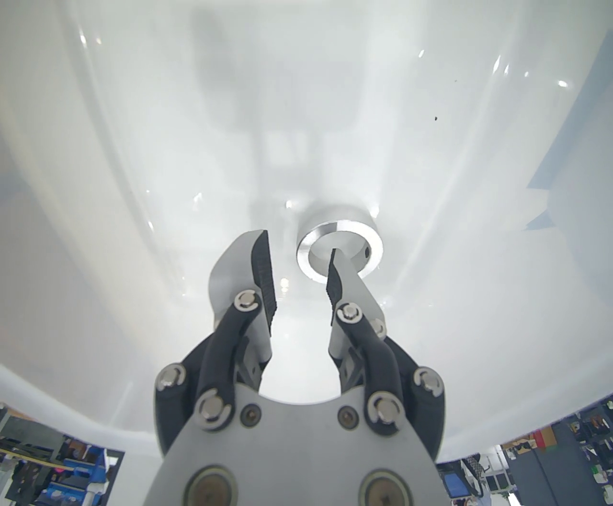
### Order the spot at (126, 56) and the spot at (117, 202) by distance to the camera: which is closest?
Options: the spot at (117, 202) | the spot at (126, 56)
the spot at (126, 56)

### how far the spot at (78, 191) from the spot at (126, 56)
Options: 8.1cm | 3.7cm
8.1cm

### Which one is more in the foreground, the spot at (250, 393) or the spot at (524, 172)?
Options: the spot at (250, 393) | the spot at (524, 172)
the spot at (250, 393)

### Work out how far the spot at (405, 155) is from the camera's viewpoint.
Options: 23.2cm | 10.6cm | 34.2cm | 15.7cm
10.6cm

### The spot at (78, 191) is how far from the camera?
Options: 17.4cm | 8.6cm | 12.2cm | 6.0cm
12.2cm

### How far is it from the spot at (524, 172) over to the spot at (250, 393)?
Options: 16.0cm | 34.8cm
16.0cm

